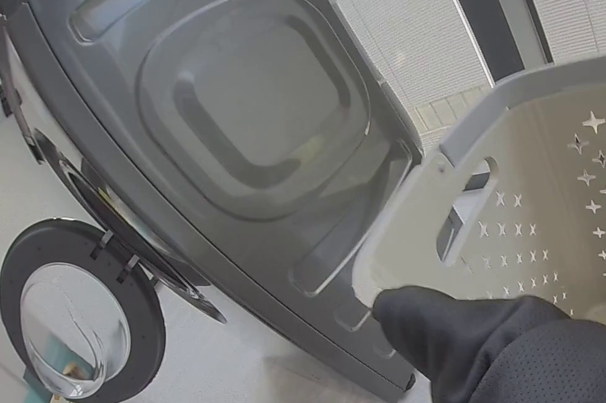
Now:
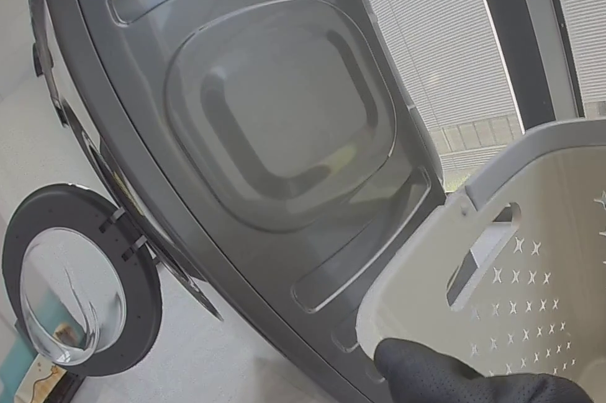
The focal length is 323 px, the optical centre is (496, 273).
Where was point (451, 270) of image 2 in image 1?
[437, 226]
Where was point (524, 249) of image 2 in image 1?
[506, 202]
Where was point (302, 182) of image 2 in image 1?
[284, 169]
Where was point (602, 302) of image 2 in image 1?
[591, 248]
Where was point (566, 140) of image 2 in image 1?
[533, 90]
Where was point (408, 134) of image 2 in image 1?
[382, 111]
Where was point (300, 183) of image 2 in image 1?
[282, 171]
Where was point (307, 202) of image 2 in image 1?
[293, 189]
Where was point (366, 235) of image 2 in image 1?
[355, 215]
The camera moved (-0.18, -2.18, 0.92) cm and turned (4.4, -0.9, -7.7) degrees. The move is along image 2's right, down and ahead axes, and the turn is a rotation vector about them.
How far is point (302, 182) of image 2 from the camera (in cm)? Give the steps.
Same point in image 1: (284, 169)
Lens distortion: too large to triangulate
Depth ≈ 33.8 cm
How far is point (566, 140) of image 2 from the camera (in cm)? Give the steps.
Same point in image 1: (533, 90)
Lens distortion: too large to triangulate
Depth ≈ 27.2 cm
